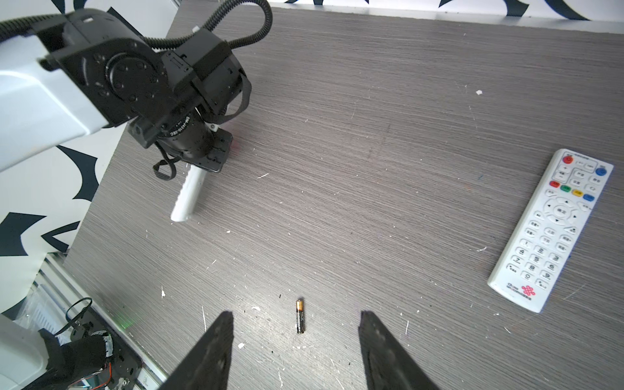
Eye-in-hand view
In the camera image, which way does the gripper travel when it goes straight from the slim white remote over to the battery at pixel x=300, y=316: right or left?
left
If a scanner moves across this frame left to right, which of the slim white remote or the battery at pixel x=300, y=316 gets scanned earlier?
the battery
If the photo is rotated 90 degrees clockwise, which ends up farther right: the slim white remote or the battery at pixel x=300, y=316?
the slim white remote
